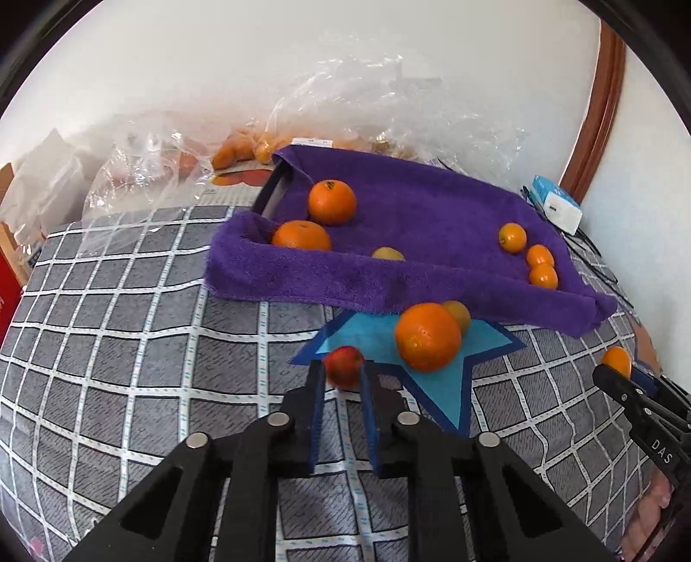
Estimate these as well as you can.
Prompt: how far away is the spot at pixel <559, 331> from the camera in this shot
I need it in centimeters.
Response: 18.9 cm.

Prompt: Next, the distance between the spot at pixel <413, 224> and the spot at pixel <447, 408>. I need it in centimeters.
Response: 17.7 cm.

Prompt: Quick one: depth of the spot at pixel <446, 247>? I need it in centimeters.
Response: 23.3 cm.

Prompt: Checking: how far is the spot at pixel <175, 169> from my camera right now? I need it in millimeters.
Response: 221 mm.

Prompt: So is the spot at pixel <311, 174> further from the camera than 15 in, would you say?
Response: No.

